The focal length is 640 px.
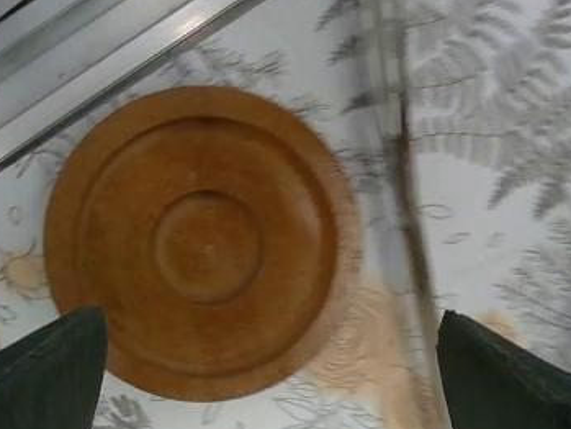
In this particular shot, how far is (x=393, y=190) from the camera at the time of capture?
23.8cm

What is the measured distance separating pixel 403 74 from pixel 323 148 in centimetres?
4.2

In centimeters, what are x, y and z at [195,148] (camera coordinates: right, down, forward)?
(-3.0, -2.2, 21.9)

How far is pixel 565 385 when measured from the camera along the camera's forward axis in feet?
0.317

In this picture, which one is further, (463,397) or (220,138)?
(220,138)

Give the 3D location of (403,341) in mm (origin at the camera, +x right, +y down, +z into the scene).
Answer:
(45, 48, 244)

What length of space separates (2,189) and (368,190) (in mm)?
129

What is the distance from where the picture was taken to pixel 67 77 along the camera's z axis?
0.266 m

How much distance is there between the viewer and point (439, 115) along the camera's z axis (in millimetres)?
239

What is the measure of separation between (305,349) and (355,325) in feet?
0.074

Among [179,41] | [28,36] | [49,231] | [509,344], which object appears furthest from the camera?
[28,36]

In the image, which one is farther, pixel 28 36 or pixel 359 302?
pixel 28 36

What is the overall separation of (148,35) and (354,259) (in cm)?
11.2

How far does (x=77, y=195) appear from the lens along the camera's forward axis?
0.214 meters

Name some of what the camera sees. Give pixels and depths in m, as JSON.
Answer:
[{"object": "bare brown saucer", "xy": [202, 241], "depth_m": 0.224}]

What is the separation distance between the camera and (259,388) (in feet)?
0.753

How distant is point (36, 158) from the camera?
221mm

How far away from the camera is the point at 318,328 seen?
0.232 m
